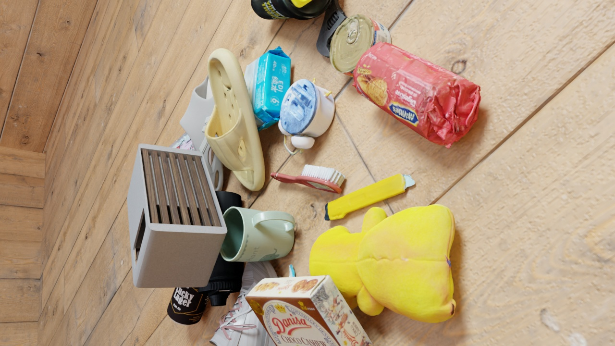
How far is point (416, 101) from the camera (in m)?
0.485
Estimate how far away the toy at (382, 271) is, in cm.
52.3
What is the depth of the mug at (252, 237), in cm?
69.7
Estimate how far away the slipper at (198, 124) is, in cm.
89.3
